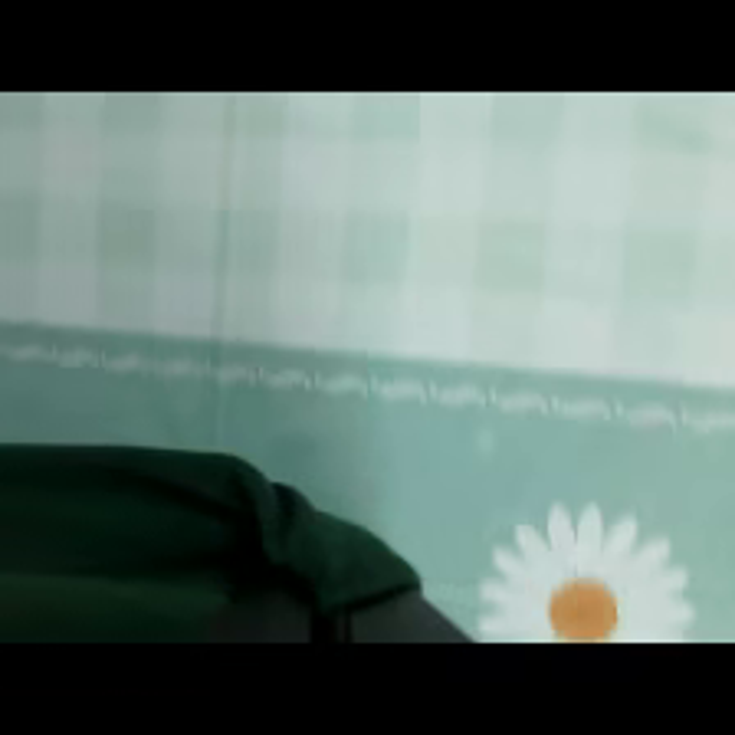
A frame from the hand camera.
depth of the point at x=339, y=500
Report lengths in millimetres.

468 millimetres

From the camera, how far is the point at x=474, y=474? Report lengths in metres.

0.45 metres

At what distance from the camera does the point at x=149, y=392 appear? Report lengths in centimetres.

49 centimetres

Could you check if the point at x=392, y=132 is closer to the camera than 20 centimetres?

no

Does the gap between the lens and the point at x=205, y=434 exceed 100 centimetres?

no

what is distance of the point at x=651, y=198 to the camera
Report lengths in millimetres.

427 millimetres

